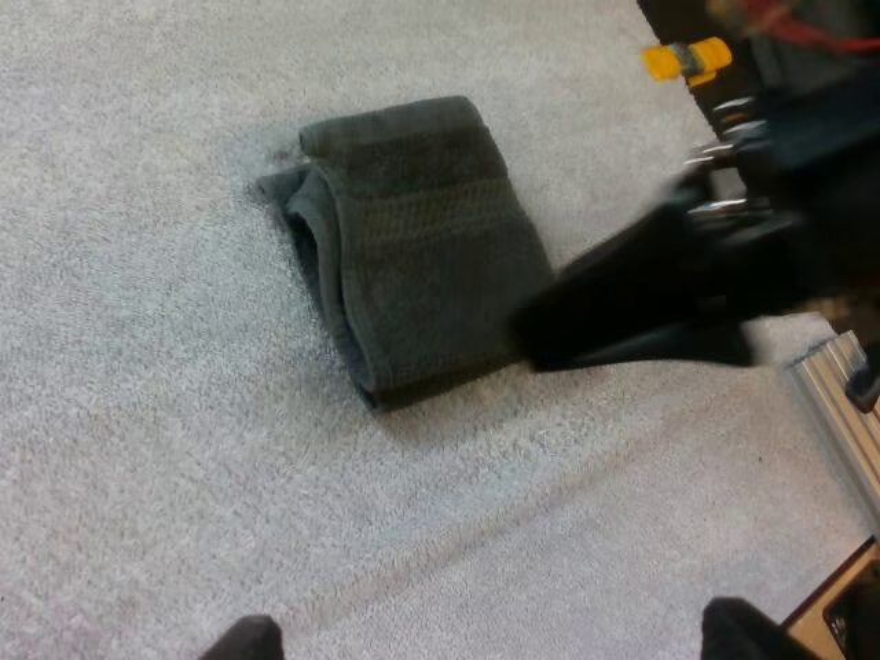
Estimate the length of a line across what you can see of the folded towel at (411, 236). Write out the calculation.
True size ≈ 13.3 cm
Edges: (354, 116), (478, 375)
Size in pixels = √((478 - 354)² + (375 - 116)²) = 287 px
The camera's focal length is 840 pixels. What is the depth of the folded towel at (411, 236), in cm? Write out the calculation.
Distance from the camera = focal length · true size / size in pixels = 840 · 13.3 / 287 = 38.9 cm
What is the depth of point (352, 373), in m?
0.36
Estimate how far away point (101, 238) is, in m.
0.31
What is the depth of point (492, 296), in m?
0.39
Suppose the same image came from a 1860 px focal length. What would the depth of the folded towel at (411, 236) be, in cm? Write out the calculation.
Distance from the camera = focal length · true size / size in pixels = 1860 · 13.3 / 287 = 86.2 cm
